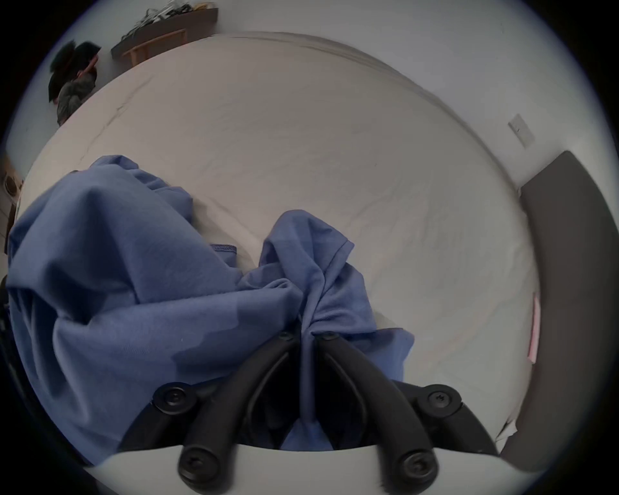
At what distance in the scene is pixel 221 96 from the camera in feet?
0.614

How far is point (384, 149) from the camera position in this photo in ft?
0.661

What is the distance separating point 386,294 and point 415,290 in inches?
1.32

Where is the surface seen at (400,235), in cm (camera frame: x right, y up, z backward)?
(8.6, 1.1, -16.0)

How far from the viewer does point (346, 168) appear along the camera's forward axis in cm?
17.0

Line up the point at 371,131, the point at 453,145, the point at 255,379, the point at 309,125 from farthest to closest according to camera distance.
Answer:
1. the point at 453,145
2. the point at 371,131
3. the point at 309,125
4. the point at 255,379

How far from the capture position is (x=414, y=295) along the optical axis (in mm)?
144

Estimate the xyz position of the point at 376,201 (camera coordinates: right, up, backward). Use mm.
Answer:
(64, 44, -165)

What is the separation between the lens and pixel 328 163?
166 millimetres

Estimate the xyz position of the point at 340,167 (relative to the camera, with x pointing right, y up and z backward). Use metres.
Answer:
(0.030, 0.080, -0.168)

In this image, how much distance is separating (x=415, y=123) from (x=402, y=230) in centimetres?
29.8

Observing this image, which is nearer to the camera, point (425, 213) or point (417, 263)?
point (417, 263)

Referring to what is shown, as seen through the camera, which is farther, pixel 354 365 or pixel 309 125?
pixel 309 125

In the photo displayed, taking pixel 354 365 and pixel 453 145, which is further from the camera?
pixel 453 145

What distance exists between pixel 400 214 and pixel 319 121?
0.475ft

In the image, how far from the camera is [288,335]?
0.089 metres

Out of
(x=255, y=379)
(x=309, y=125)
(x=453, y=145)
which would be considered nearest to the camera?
(x=255, y=379)

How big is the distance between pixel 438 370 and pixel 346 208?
18.8 centimetres

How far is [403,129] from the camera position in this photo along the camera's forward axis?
0.805 ft

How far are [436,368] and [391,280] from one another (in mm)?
110

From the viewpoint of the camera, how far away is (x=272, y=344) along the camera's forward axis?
0.264 feet

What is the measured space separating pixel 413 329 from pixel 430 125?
1.489 feet

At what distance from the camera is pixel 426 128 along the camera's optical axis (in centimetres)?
29.1
